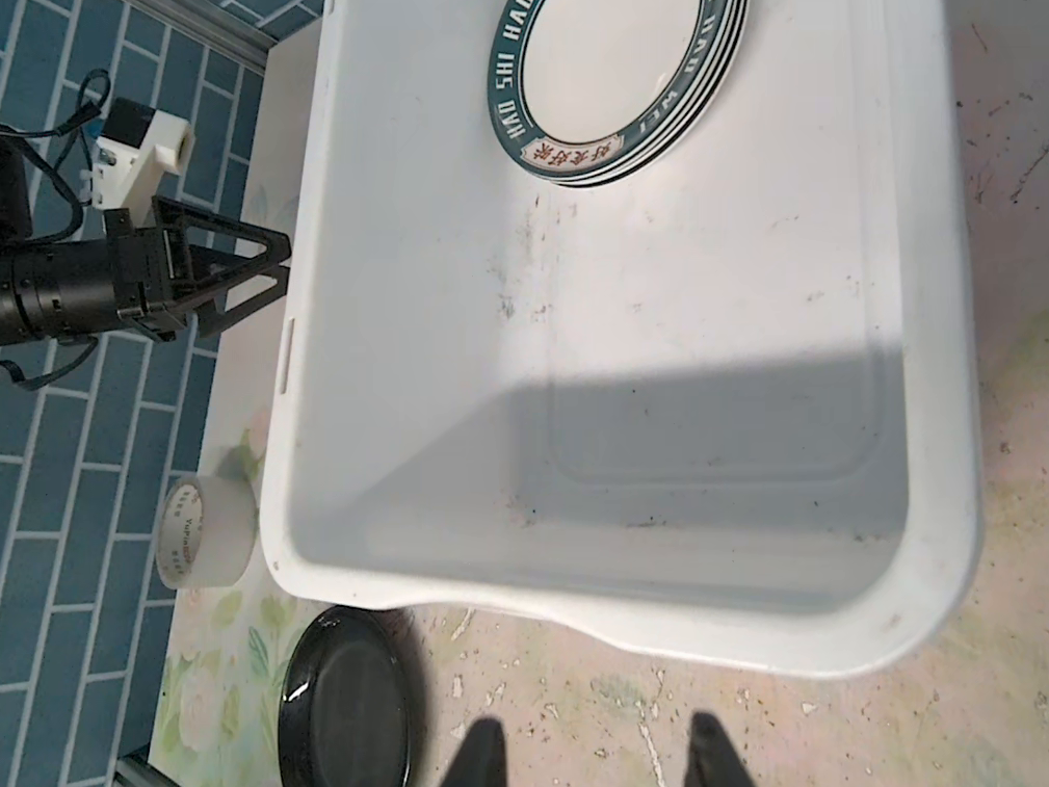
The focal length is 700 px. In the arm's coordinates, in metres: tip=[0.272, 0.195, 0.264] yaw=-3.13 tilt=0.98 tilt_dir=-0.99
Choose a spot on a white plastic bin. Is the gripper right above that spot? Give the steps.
White plastic bin: pixel (624, 405)
Spot straight below the gripper: (843, 677)
Error right in the picture ~ -0.156 m
Error up in the picture ~ 0.113 m
Picture right, in the arm's axes = (cos(yaw), sin(yaw)) = (cos(-3.13), sin(-3.13)) = (-1.000, -0.012)
Picture up, in the arm's axes = (-sin(yaw), cos(yaw)) = (0.012, -1.000)
Move = error right * picture right + error up * picture up = -0.156 * (-1.000, -0.012) + 0.113 * (0.012, -1.000) = (0.157, -0.111) m
Target = tip + move = (0.272, 0.195) + (0.157, -0.111) = (0.429, 0.084) m
Length of the move = sqrt(0.157**2 + (-0.111)**2) = 0.192 m
Lined up (within 0.02 m)? 0.192 >= 0.02, so no
